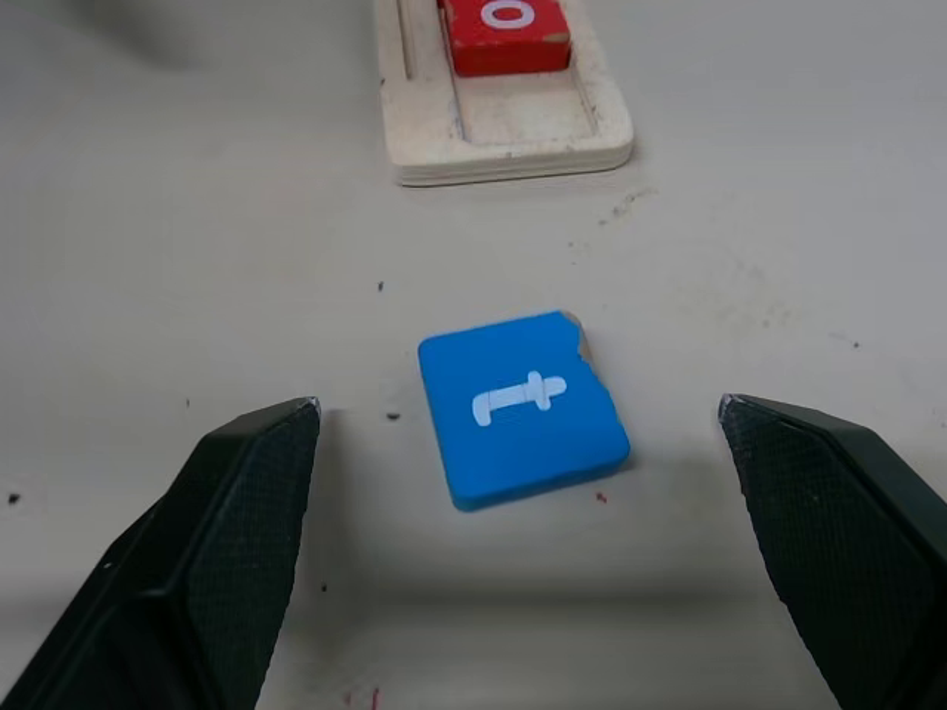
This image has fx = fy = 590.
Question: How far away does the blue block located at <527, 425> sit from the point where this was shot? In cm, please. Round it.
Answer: About 10 cm.

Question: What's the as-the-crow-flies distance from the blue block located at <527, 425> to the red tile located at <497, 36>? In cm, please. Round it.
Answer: About 10 cm.

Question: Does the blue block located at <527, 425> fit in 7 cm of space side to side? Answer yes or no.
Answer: Yes.

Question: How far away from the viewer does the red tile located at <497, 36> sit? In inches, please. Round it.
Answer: About 6 in.

